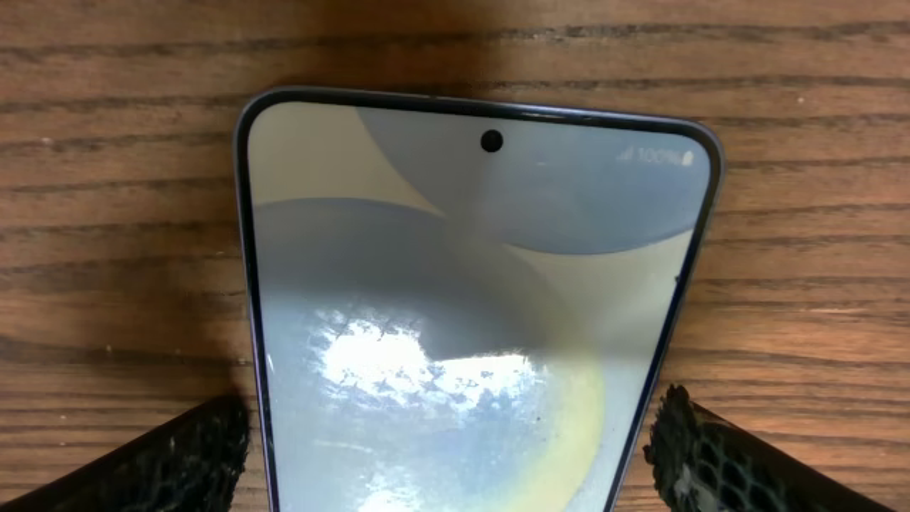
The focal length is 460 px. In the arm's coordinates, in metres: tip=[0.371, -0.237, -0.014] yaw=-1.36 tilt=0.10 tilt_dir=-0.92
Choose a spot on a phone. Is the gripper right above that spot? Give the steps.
Phone: pixel (472, 232)
Where the gripper would land: (451, 417)
Error right in the image ≈ 0.003 m
Error up in the image ≈ 0.041 m
Image right, in the arm's axes = (cos(yaw), sin(yaw)) = (cos(-1.36), sin(-1.36)) = (0.209, -0.978)
Image up, in the arm's axes = (-sin(yaw), cos(yaw)) = (0.978, 0.209)
Move = error right × image right + error up × image up = 0.003 × (0.209, -0.978) + 0.041 × (0.978, 0.209) = (0.041, 0.006) m
Target = tip + move = (0.371, -0.237) + (0.041, 0.006) = (0.412, -0.231) m
Distance to move = √(0.041² + 0.006²) = 0.041 m
Lined up (within 0.02 m)? 0.041 ≥ 0.02, so no
